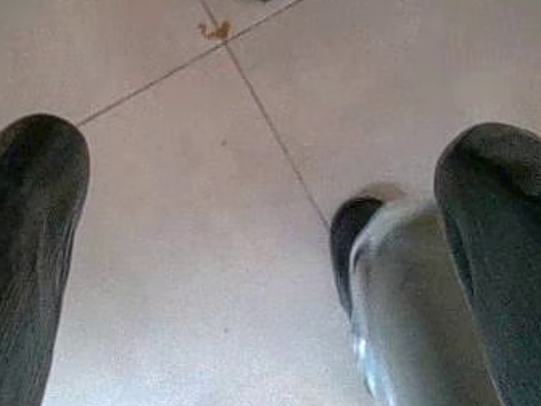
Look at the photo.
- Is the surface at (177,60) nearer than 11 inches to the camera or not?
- No.
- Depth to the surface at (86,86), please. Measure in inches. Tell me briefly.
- Close to 23.3 inches.
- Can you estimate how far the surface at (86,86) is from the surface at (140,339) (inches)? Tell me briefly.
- 9.5 inches or so.
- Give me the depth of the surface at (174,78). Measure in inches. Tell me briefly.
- Approximately 23.5 inches.
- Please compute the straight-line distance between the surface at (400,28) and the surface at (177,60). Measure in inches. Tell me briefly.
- Roughly 8.1 inches in a straight line.
